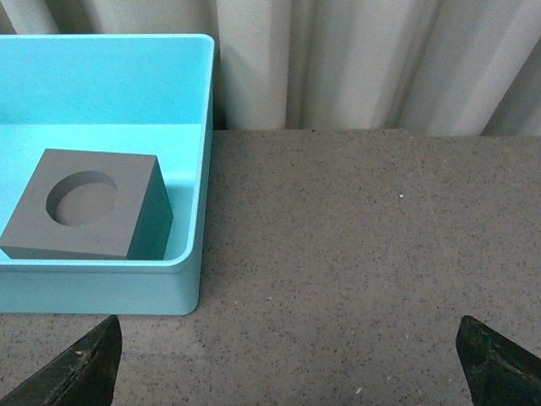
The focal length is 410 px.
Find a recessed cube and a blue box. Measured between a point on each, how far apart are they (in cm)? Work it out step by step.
Recessed cube: at (89, 204), depth ≈ 30.0 cm
Blue box: at (2, 98), depth ≈ 42.2 cm
Gap across the image ≈ 18.3 cm
Depth gap = 42.2 - 30.0 = 12.2 cm
Straight-line distance = sqrt(gap across the image^2 + depth gap^2) = sqrt(18.3^2 + 12.2^2) = 22.0 cm
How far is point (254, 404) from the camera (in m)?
0.29
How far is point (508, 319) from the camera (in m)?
0.32
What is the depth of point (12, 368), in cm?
30.6
